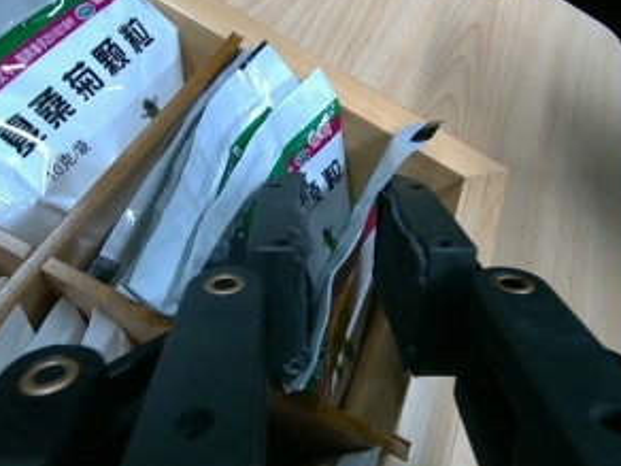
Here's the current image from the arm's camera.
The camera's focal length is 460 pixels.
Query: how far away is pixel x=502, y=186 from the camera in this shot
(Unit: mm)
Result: Roughly 121 millimetres
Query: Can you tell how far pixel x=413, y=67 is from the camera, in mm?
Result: Roughly 253 millimetres
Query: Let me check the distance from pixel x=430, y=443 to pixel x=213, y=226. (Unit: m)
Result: Roughly 0.057 metres
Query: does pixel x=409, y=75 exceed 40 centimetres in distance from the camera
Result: No
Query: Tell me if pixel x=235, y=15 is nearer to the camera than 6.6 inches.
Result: Yes
